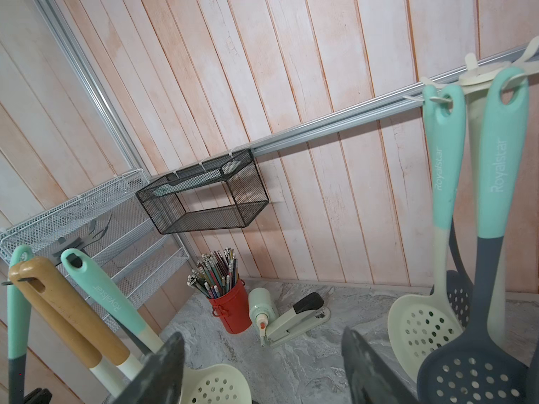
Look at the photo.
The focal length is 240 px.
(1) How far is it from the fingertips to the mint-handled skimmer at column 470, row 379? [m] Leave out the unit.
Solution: 0.275
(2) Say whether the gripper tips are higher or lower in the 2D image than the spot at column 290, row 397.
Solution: higher
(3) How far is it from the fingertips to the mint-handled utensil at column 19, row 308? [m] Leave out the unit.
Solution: 0.268
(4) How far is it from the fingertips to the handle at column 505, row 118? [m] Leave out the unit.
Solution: 0.185
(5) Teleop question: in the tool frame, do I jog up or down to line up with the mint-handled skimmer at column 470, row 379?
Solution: down
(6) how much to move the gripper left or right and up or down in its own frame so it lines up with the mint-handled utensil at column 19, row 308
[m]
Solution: left 0.234, down 0.090
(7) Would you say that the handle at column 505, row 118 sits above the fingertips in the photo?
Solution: yes
